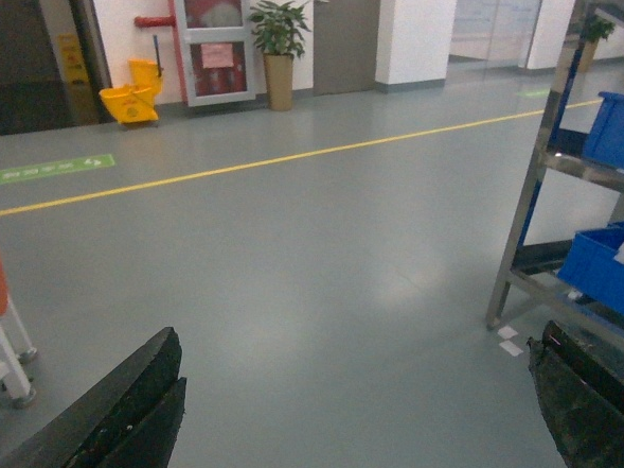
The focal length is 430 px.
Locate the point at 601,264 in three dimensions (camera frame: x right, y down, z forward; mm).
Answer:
(880, 94, 1266)

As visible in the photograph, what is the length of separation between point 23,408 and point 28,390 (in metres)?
0.053

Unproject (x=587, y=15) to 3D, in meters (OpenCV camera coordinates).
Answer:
(0.678, -0.538, 1.043)

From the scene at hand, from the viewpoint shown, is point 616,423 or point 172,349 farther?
point 172,349

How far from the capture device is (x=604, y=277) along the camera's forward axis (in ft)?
4.145

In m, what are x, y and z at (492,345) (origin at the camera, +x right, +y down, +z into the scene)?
(0.648, 0.401, 1.504)

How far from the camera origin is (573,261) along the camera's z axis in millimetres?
1340

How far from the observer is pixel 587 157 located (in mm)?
1175

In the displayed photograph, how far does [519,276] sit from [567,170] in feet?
1.302

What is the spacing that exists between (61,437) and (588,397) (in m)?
0.094

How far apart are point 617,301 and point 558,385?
1442 mm

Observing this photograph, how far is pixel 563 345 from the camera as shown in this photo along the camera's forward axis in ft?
0.294

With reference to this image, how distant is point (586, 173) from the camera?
3.697 feet

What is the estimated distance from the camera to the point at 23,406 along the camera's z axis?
127.6 cm

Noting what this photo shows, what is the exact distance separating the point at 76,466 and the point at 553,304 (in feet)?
4.861

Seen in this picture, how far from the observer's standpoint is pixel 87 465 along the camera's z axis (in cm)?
6.5

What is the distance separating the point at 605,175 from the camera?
3.586 feet

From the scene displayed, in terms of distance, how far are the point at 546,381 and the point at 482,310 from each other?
1721mm

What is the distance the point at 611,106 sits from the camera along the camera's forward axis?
1.110 metres
